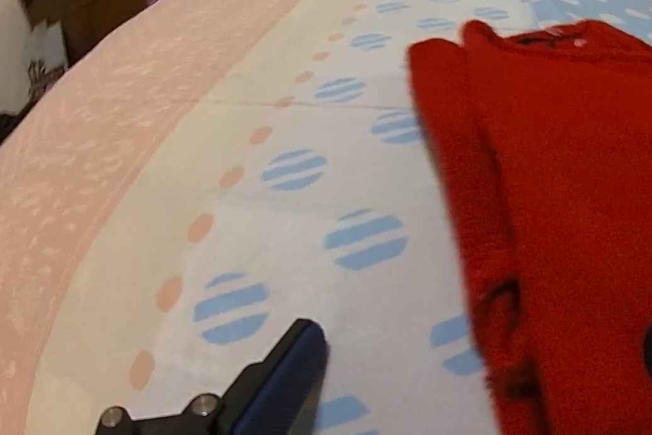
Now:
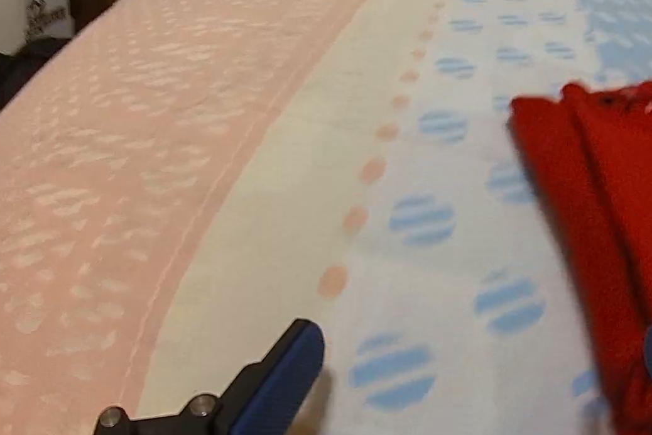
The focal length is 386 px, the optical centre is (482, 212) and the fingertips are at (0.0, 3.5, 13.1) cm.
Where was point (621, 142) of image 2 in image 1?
[529, 71]
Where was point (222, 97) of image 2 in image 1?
[156, 98]
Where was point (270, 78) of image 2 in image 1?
[198, 77]
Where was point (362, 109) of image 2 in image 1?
[268, 88]
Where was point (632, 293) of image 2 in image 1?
[503, 219]
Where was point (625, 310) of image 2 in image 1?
[492, 237]
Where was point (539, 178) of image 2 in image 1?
[427, 120]
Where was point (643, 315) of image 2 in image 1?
[511, 241]
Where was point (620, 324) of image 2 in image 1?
[485, 249]
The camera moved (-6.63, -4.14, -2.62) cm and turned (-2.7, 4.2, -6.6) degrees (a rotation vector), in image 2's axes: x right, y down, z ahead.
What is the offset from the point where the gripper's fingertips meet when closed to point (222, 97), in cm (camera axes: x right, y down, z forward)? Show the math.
In image 1: (156, 98)
Lens distortion: too large to triangulate
Depth by eye ~ 18.7 cm
Right of the camera ~ -15.8 cm
Down from the camera ~ -7.0 cm
Offset = (right, down, depth) - fingertips = (-15.8, -7.0, 18.7) - (0.0, 3.5, 13.1) = (-15.8, -10.5, 5.6) cm
Between the fingers? no
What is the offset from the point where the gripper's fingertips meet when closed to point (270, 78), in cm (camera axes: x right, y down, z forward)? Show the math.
In image 1: (198, 77)
Lens distortion: too large to triangulate
Depth by eye ~ 20.8 cm
Right of the camera ~ -13.6 cm
Down from the camera ~ -8.6 cm
Offset = (right, down, depth) - fingertips = (-13.6, -8.6, 20.8) - (0.0, 3.5, 13.1) = (-13.6, -12.1, 7.7) cm
Between the fingers? no
